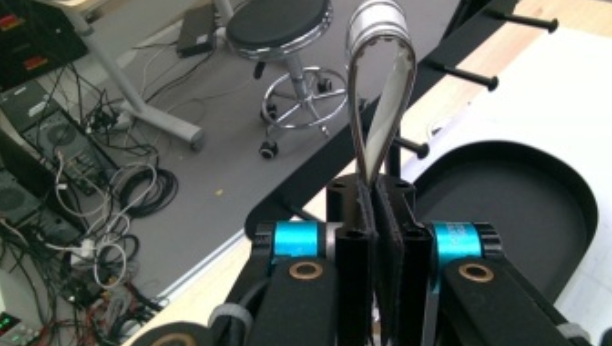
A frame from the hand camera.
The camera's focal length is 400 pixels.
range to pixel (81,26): 141 centimetres.
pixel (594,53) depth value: 48 centimetres.
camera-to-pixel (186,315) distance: 40 centimetres.
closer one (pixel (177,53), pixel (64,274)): Pixel (64,274).
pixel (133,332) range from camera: 110 centimetres.
